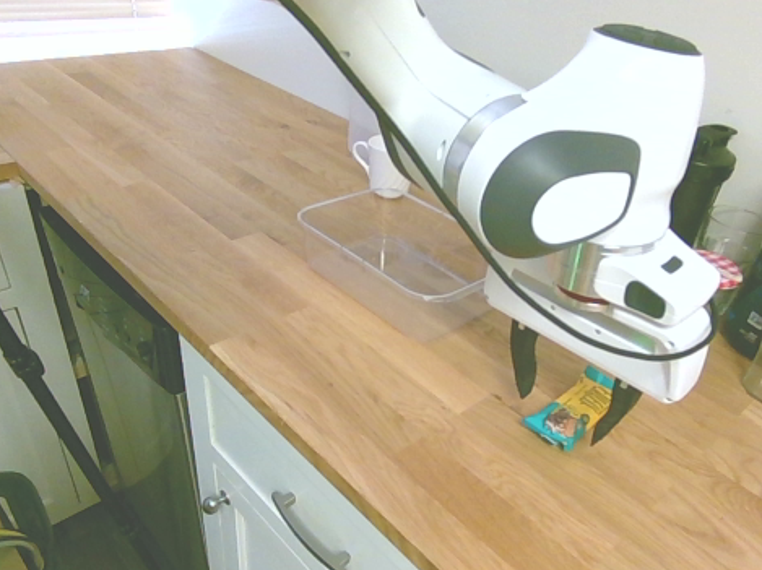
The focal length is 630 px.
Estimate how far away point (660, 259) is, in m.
0.45
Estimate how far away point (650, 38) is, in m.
0.37
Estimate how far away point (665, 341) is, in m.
0.46
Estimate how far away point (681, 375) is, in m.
0.47
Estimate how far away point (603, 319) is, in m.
0.50
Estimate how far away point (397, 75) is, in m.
0.41
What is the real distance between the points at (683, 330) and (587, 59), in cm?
19.9
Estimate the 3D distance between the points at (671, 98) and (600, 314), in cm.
17.6
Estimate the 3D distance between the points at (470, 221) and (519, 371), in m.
0.26
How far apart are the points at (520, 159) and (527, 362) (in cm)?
27.8
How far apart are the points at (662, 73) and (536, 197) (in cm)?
10.5
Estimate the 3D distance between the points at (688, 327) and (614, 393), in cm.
10.1
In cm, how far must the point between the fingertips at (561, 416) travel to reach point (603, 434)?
5.5
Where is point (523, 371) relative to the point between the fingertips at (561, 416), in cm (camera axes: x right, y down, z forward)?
-3.8, -4.5, -0.5
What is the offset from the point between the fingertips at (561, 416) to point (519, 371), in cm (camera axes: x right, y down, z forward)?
-4.1, -4.5, 0.0
